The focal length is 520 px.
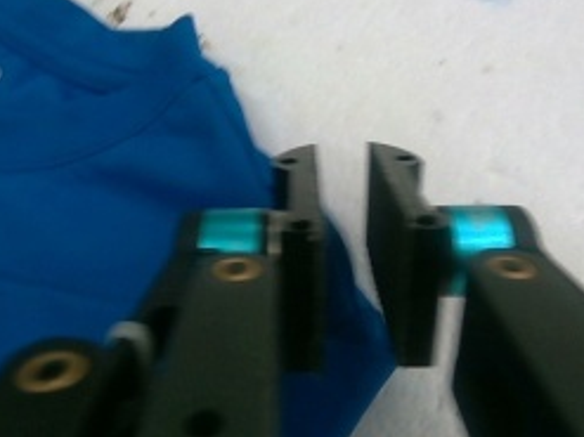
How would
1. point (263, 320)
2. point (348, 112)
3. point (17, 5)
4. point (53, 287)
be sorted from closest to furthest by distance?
point (263, 320) < point (53, 287) < point (348, 112) < point (17, 5)

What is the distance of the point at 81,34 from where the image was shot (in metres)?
0.152

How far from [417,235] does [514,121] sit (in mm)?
73

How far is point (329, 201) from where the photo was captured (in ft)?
0.414

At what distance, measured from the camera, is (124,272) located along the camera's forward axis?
10.6cm

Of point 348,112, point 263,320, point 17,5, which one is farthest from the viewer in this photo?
point 17,5

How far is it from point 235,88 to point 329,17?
3.8cm

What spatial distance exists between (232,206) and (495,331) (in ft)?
0.203

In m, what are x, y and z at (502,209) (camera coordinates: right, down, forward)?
(0.034, -0.002, 0.084)

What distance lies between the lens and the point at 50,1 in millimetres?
159

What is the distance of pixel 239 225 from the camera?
0.083 m

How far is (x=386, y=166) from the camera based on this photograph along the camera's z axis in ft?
0.313

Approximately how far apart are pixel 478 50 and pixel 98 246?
0.115m

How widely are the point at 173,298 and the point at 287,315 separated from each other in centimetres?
1.9

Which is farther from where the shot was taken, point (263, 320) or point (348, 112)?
point (348, 112)

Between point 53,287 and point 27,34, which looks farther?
point 27,34

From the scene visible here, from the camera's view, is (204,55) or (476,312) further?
(204,55)

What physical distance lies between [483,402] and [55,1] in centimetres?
16.4

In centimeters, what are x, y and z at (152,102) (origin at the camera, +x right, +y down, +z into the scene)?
(-3.5, -3.0, 12.9)

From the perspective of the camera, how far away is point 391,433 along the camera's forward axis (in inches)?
4.05

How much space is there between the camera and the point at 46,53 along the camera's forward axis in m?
0.150

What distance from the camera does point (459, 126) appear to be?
0.134 m

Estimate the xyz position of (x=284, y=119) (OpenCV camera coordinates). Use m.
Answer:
(-0.002, -0.027, 0.139)
